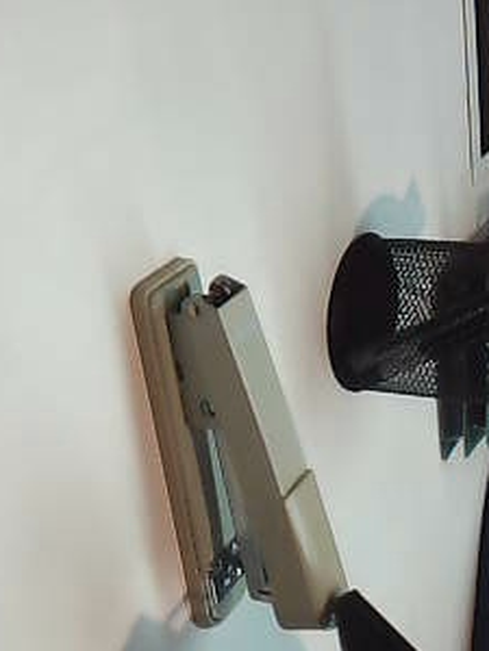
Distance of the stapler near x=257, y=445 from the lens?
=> around 365 mm
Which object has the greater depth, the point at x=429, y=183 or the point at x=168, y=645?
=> the point at x=429, y=183
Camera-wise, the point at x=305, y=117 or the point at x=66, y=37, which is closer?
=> the point at x=66, y=37
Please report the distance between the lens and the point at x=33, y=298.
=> around 310 mm
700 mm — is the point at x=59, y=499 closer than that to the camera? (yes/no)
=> yes
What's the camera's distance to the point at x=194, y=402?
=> around 372 mm
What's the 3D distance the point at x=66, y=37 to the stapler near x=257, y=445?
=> around 155 mm
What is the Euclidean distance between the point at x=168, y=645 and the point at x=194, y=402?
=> around 107 mm
